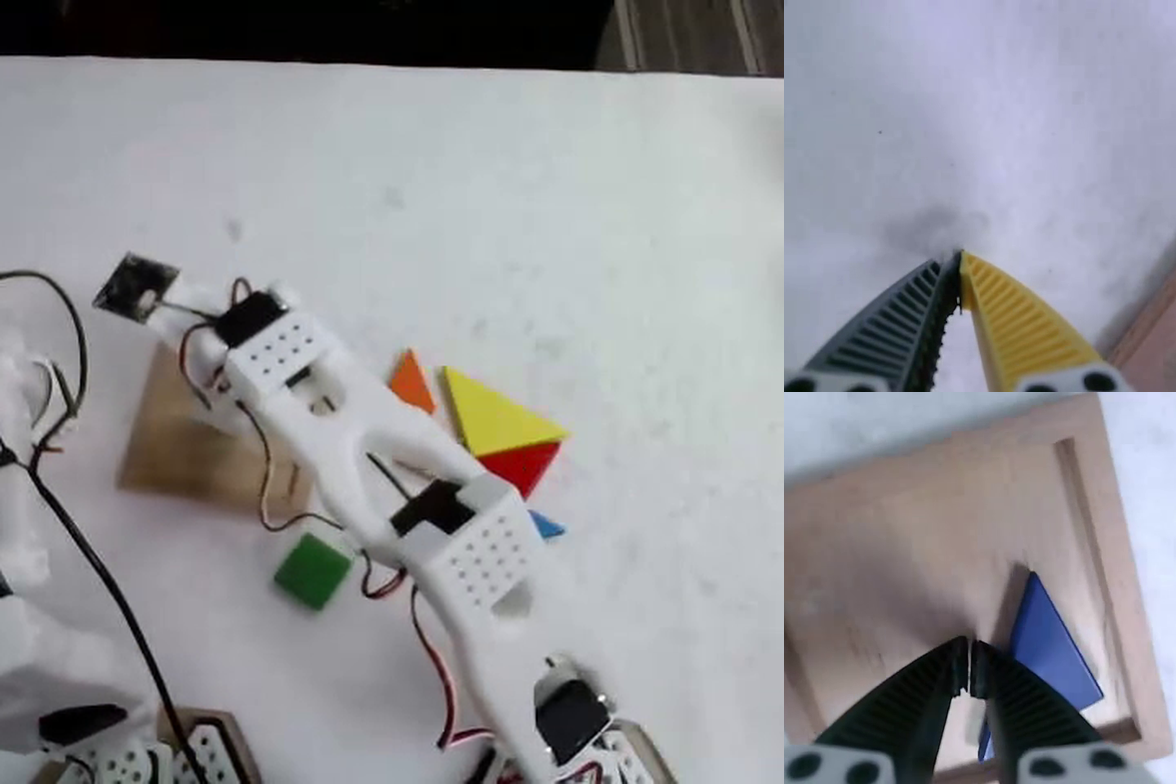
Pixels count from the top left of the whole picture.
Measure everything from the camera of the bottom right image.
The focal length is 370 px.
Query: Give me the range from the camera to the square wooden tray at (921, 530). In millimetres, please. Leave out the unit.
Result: 121
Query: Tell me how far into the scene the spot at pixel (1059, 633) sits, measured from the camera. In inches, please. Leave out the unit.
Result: 5.0
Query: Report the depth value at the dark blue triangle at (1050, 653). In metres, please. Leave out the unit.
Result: 0.129
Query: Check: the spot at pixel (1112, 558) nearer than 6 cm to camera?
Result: no
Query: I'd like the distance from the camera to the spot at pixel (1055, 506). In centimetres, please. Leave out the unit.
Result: 12.0
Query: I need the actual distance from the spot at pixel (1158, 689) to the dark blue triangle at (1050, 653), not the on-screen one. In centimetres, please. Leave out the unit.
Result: 4.3
